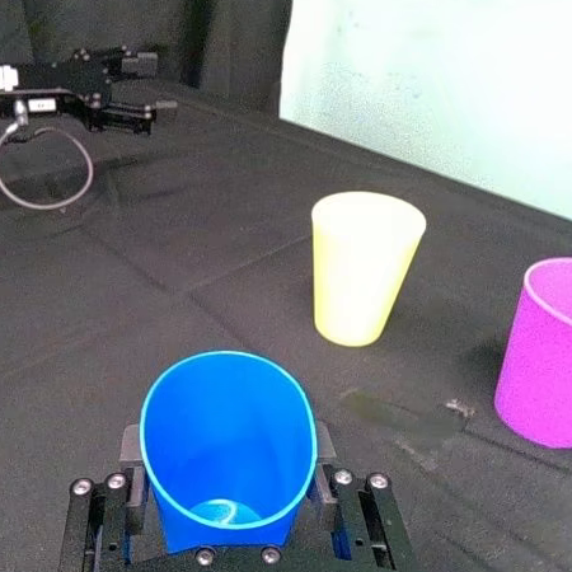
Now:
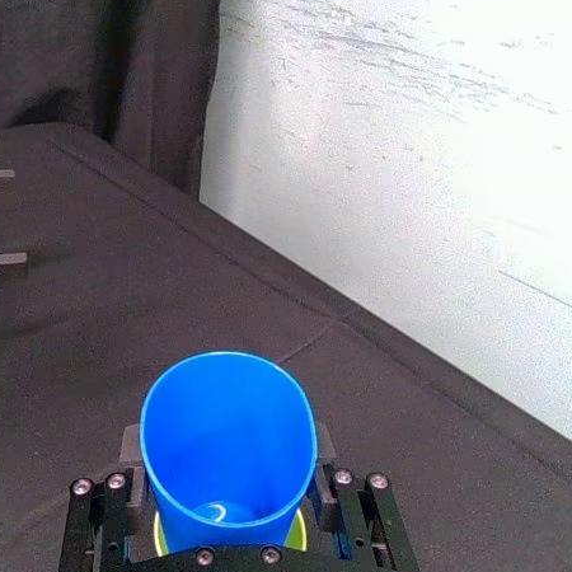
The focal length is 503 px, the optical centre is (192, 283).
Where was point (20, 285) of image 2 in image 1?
[148, 170]
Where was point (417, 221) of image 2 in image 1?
[484, 132]
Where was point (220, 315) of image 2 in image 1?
[318, 181]
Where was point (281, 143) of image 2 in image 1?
[349, 84]
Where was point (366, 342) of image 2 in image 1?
[447, 192]
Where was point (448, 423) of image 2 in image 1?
[526, 234]
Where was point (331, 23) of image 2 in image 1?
out of view
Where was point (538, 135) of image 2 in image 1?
out of view
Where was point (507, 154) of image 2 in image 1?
[570, 49]
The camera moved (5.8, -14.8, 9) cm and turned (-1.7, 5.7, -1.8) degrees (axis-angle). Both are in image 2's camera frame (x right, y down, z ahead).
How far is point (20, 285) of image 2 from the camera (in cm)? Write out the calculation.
In image 1: (148, 170)
Lens distortion: small
With the camera's turn undone = (148, 170) rotated by (1.7, -5.7, 1.8) degrees = (100, 150)
Parallax in y = 150 - 285 = -135 px
Pixels from centre = 150 - 283 = -133 px
Depth = (focal length · move down - pixels from centre · move ahead) / parallax = (503 · (-14.8) - (-133) · 9) / (-135) = (-7444.4 - (-1197)) / (-135) = -6247.4 / (-135) = 46.3 cm
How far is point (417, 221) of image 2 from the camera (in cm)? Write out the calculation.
In image 1: (484, 132)
Lens distortion: small
With the camera's turn undone = (484, 132) rotated by (1.7, -5.7, 1.8) degrees = (427, 132)
Parallax in y = 132 - 221 = -89 px
Pixels from centre = 132 - 283 = -151 px
Depth = (focal length · move down - pixels from centre · move ahead) / parallax = (503 · (-14.8) - (-151) · 9) / (-89) = (-7444.4 - (-1359)) / (-89) = -6085.4 / (-89) = 68.4 cm
